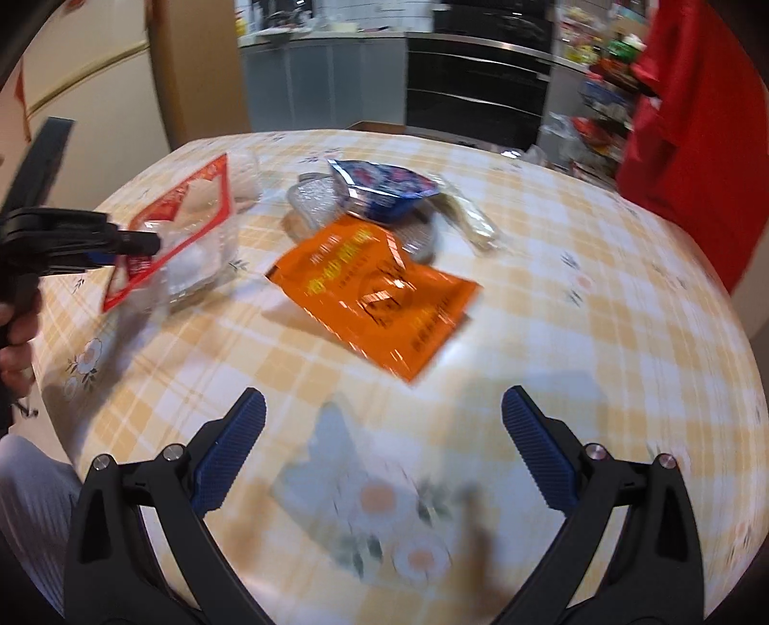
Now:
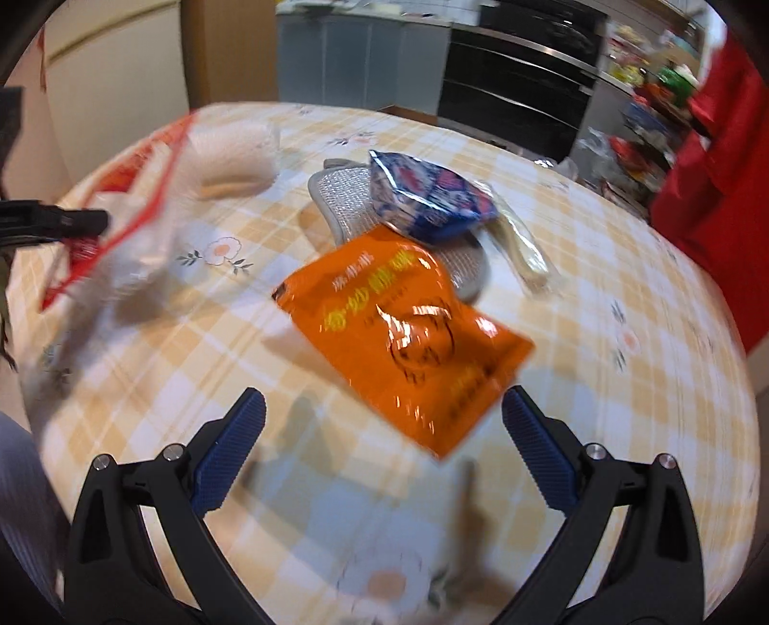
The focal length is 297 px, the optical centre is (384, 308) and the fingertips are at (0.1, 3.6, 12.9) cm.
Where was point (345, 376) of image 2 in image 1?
[328, 326]
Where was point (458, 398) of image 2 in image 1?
[419, 332]
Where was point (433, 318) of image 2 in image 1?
[391, 275]
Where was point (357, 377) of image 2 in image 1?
[337, 326]
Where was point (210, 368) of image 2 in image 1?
[221, 340]
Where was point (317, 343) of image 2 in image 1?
[304, 305]
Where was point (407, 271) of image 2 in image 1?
[367, 243]
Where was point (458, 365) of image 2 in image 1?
[416, 308]
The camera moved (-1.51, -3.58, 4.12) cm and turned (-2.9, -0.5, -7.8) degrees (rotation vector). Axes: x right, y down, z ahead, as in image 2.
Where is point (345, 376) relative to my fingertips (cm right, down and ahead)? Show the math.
In image 1: (328, 326)
Lens distortion: small
With the camera's turn undone = (328, 326) rotated by (2.9, 0.5, 7.8) degrees = (330, 303)
Parallax in y = 303 - 376 = -73 px
Pixels from centre = 303 - 308 = -5 px
Depth = (focal length * move down - pixels from centre * move ahead) / parallax = (297 * (-3.58) - (-5) * 4.12) / (-73) = (-1063.26 - (-20.6)) / (-73) = -1042.66 / (-73) = 14.3 cm
Right of the camera = (x - centre x) * depth / focal length = (345 - 384) * 14.3 / 297 = -1.9 cm
Down from the camera = (y - centre y) * depth / focal length = (376 - 308) * 14.3 / 297 = 3.3 cm
From the fingertips = (right, down, depth) - fingertips = (-1.9, 3.3, 14.3) - (0.1, 3.6, 12.9) = (-2.0, -0.3, 1.4) cm
Between the fingers? maybe
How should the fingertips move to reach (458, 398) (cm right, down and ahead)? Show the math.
In image 1: (419, 332)
Lens distortion: small
With the camera's turn undone = (419, 332) rotated by (2.9, 0.5, 7.8) degrees = (419, 322)
Parallax in y = 322 - 398 = -76 px
Pixels from centre = 322 - 308 = 14 px
Depth = (focal length * move down - pixels from centre * move ahead) / parallax = (297 * (-3.58) - 14 * 4.12) / (-76) = (-1063.26 - 57.68) / (-76) = -1120.94 / (-76) = 14.7 cm
Right of the camera ≈ 3.9 cm
Down from the camera ≈ 4.7 cm
From the fingertips = (right, down, depth) - fingertips = (3.9, 4.7, 14.7) - (0.1, 3.6, 12.9) = (3.8, 1.1, 1.8) cm
Between the fingers? maybe
